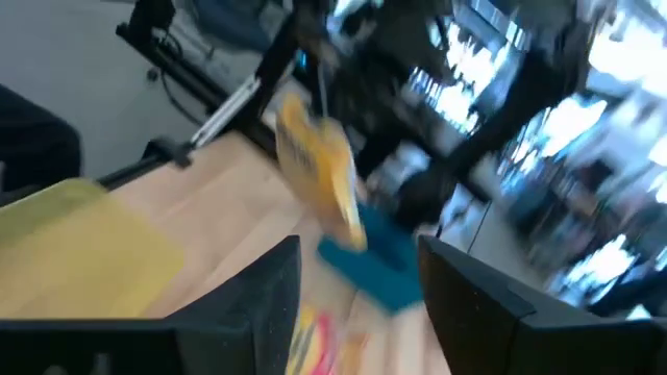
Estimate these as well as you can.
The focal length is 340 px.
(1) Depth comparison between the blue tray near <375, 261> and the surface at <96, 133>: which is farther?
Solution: surface at <96, 133>
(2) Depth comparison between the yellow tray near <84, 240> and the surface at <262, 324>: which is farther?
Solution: yellow tray near <84, 240>
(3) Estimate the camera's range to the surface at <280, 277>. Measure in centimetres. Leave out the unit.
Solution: 7.6
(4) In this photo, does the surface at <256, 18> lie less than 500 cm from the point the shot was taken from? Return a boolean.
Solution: True
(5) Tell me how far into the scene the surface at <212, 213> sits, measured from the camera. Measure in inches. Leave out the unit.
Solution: 18.0
